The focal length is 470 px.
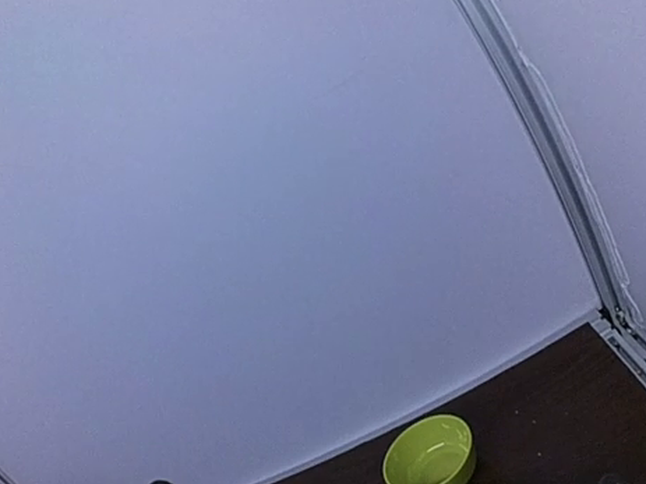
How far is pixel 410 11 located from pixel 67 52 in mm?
437

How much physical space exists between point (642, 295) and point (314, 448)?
20.25 inches

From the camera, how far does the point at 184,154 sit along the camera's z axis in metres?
0.562

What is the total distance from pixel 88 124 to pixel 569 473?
0.697 meters

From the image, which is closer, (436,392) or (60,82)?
(60,82)

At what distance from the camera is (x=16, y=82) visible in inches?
21.55

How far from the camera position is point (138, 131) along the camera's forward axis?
55.8 centimetres

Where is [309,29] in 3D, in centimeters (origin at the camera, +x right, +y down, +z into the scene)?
(-2.0, -24.2, 50.6)

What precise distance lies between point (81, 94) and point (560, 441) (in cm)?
71.2

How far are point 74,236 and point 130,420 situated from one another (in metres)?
0.313

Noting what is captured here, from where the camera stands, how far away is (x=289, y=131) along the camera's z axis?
0.544 meters

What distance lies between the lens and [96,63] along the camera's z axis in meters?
0.535

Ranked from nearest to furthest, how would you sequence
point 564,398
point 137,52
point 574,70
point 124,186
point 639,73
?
point 639,73 < point 574,70 < point 564,398 < point 137,52 < point 124,186

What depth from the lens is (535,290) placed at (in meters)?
0.574

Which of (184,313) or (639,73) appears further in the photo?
(184,313)

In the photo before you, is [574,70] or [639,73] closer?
[639,73]

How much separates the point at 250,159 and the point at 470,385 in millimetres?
416

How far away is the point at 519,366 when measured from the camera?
579mm

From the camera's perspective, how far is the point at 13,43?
1.735 ft

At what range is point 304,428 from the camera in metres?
0.670

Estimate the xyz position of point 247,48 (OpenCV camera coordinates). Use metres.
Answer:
(-0.091, -0.225, 0.518)

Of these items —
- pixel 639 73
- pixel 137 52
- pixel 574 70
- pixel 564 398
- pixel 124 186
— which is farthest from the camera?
pixel 124 186

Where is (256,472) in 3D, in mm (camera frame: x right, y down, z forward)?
(-117, 373, 708)
